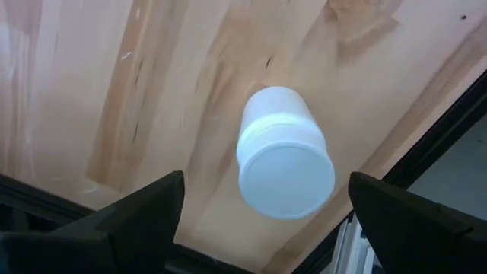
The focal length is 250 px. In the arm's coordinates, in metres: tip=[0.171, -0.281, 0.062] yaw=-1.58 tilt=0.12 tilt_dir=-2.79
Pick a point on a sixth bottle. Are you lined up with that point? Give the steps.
Sixth bottle: at (283, 161)
Where the gripper would land: (268, 182)
Gap right in the image ≈ 0.003 m
Gap up in the image ≈ 0.019 m
Image right, in the arm's axes = (cos(yaw), sin(yaw)) = (cos(-1.58), sin(-1.58)) = (-0.009, -1.000)
Image up, in the arm's axes = (-sin(yaw), cos(yaw)) = (1.000, -0.009)
Move = gap right × image right + gap up × image up = 0.003 × (-0.009, -1.000) + 0.019 × (1.000, -0.009) = (0.019, -0.003) m
New position = tip + move = (0.171, -0.281) + (0.019, -0.003) = (0.190, -0.284) m
Length of the move = √(0.019² + (-0.003)²) = 0.019 m
Lined up (within 0.02 m)? 0.019 < 0.02, so yes
